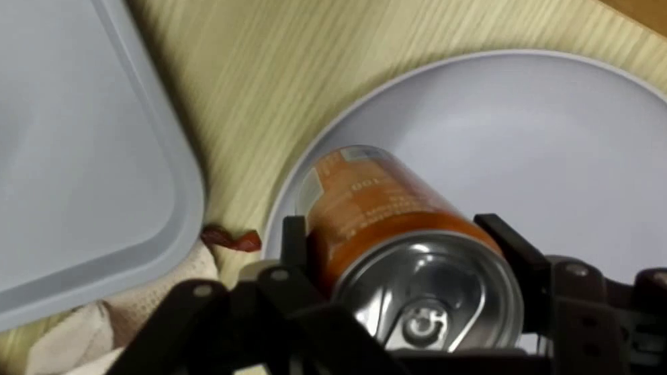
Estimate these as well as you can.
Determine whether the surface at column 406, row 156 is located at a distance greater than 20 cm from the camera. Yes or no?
Yes
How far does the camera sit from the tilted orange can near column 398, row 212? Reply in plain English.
Measured from the camera, the tilted orange can near column 398, row 212 is 13.7 cm away.
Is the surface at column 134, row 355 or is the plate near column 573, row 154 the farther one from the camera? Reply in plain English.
When the surface at column 134, row 355 and the plate near column 573, row 154 are compared by camera distance, the farther is the plate near column 573, row 154.
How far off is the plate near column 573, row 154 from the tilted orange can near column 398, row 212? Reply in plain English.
From the tilted orange can near column 398, row 212 to the plate near column 573, row 154 it is 18.2 cm.
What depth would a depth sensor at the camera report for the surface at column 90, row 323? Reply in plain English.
The camera sees the surface at column 90, row 323 at a depth of 28.8 cm.
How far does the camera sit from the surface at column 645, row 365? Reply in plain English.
The distance from the camera to the surface at column 645, row 365 is 12.5 cm.
